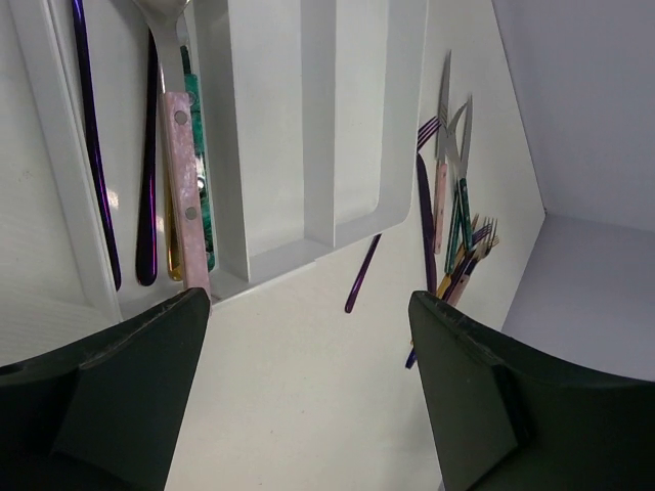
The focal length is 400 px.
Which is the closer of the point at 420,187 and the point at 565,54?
the point at 420,187

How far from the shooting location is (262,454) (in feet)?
1.173

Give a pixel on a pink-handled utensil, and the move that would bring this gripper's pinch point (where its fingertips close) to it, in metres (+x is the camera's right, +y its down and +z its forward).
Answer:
(181, 185), offset (-0.062, -0.048, 0.041)

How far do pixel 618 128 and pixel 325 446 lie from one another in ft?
1.979

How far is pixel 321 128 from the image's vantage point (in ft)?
0.925

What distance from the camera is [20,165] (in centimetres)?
17.6

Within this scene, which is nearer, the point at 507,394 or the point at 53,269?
the point at 507,394

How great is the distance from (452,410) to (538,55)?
58.4 cm

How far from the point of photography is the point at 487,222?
625 mm

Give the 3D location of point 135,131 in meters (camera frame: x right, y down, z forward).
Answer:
(-0.096, -0.061, 0.202)

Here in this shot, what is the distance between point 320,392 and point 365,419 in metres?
0.124

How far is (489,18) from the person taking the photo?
464 millimetres

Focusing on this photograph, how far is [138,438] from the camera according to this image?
3.79 inches

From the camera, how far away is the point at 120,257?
21.4 cm

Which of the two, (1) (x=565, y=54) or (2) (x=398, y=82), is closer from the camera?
(2) (x=398, y=82)

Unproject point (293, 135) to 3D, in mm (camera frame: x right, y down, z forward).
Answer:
(-22, -83, 285)

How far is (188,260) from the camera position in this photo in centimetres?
20.3

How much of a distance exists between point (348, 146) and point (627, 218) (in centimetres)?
74.6
